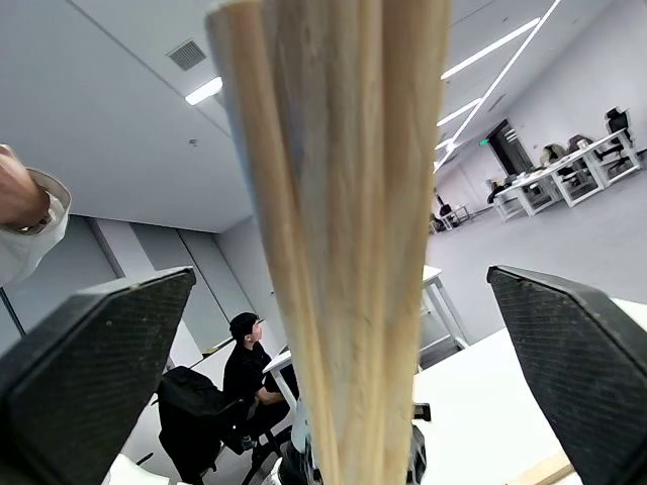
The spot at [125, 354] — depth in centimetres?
6.5 centimetres
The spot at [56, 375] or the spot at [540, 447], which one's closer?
the spot at [56, 375]
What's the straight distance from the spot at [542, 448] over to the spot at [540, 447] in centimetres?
0.4 centimetres
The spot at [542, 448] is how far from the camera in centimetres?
41.4 centimetres
